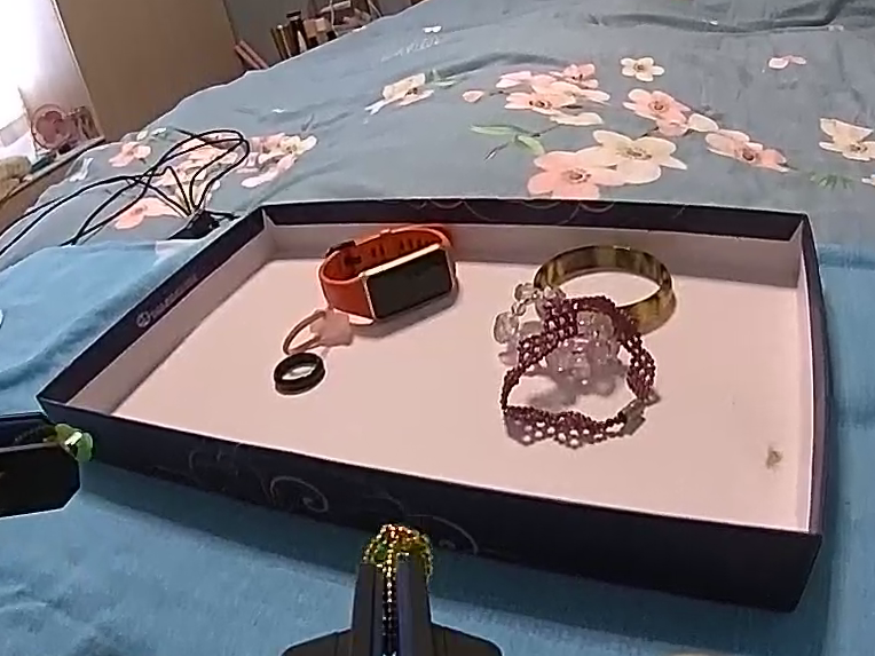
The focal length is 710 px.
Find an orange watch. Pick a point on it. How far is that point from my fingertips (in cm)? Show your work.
Where the fingertips would meet: pixel (387, 605), depth ≈ 12.9 cm
Orange watch: pixel (387, 273), depth ≈ 31.1 cm
Ahead = object depth - fingertip depth = 31.1 - 12.9 = 18.2 cm
Right of the fingertips ≈ 0.2 cm
Down from the fingertips ≈ -9.9 cm
Distance = √(ahead² + right² + down²) = √(18.2² + 0.2² + (-9.9)²) = 20.7 cm
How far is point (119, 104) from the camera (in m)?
2.372
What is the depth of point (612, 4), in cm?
115.4
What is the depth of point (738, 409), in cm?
22.7
